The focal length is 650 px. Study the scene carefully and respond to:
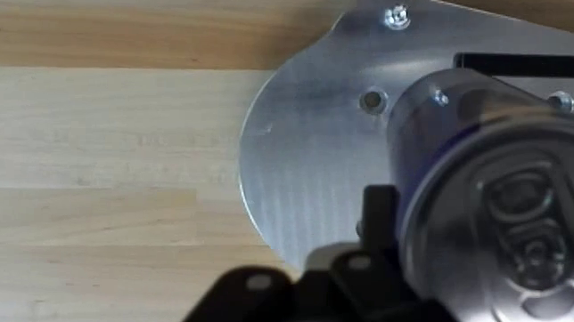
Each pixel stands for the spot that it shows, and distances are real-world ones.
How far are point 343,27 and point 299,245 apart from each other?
12.0 cm

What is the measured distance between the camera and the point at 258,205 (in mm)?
359

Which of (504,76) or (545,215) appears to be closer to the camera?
(545,215)

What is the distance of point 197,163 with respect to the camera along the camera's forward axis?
14.53 inches

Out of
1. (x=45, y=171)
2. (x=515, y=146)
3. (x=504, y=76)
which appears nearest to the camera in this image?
(x=515, y=146)

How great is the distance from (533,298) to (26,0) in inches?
12.57

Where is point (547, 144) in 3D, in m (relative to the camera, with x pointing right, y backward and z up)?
(0.049, -0.118, 0.003)

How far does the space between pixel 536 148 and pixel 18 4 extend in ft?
1.030

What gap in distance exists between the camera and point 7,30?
36.3 cm

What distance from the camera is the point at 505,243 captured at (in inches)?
4.70

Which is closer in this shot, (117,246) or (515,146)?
(515,146)

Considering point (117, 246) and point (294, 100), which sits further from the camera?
point (117, 246)

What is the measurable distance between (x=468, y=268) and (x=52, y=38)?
0.982ft

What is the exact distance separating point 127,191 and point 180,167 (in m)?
0.032

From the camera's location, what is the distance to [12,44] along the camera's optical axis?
36.4cm

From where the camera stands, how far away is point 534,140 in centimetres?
11.8

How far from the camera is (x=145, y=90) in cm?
36.3

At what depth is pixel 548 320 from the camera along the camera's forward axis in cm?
11.9

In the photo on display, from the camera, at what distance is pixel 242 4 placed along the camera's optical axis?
354mm

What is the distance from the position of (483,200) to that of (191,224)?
0.893ft

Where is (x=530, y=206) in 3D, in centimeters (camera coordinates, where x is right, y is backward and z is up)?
(4.6, -11.9, -0.9)

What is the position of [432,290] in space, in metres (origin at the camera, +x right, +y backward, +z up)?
(0.028, -0.122, -0.025)

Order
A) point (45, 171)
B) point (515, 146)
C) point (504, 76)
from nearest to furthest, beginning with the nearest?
point (515, 146) → point (504, 76) → point (45, 171)
